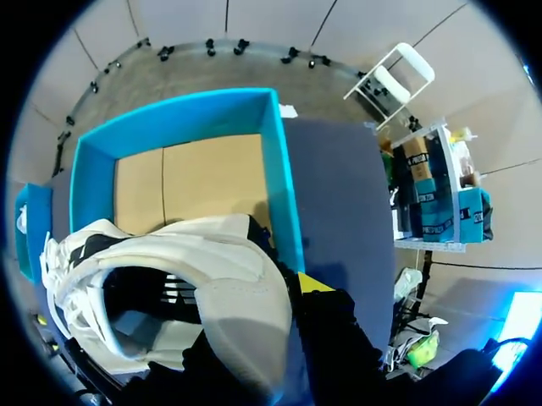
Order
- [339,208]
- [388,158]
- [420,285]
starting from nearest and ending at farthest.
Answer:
[339,208] < [388,158] < [420,285]

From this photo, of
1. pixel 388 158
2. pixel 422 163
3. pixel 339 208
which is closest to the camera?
pixel 339 208

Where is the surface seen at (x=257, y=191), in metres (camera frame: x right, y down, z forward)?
(-0.050, -0.031, 0.336)

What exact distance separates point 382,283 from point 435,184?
0.916 m

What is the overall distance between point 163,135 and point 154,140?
0.088 feet

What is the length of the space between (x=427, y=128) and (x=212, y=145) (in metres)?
1.233

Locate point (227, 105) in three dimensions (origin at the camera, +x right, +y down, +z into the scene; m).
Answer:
(-0.086, -0.158, 0.232)

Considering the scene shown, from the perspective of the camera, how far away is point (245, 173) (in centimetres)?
33.4

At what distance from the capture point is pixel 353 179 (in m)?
0.393

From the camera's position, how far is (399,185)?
1.104m

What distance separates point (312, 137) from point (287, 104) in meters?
1.083

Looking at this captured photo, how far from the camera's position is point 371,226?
1.291ft

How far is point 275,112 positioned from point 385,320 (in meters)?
0.581

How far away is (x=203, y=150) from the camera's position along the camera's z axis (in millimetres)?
318

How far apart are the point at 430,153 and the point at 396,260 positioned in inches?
37.22

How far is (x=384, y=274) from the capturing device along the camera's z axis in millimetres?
392

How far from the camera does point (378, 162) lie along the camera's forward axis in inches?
16.54

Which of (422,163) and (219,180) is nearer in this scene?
(219,180)

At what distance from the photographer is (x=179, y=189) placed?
30.2 centimetres

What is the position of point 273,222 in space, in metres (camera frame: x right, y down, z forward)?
(-0.016, 0.026, 0.316)

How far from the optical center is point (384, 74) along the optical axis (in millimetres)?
1035
